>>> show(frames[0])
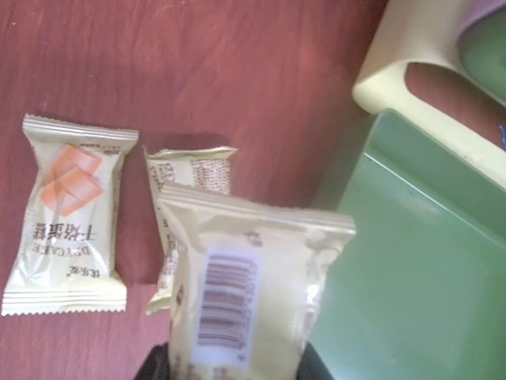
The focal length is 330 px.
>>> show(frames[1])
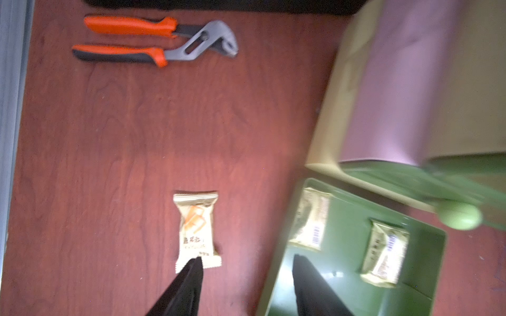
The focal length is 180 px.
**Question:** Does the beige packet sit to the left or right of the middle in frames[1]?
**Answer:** Right.

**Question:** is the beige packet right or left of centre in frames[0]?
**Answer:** Left.

